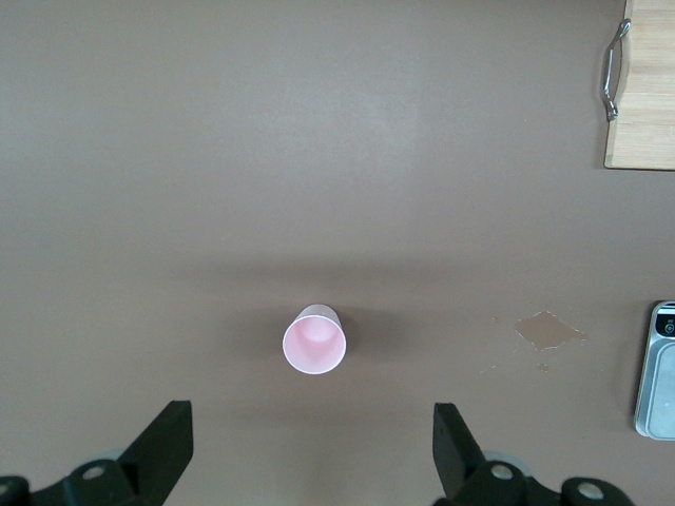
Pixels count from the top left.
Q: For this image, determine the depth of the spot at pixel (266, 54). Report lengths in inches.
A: 20.2 inches
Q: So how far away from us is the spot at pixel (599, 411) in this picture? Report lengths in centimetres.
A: 60.1 centimetres
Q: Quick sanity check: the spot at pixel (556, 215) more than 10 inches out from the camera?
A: yes
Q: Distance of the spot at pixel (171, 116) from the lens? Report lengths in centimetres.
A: 52.7 centimetres
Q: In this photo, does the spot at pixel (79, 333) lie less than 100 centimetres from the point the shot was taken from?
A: yes
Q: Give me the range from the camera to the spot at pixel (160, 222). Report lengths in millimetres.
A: 551 millimetres
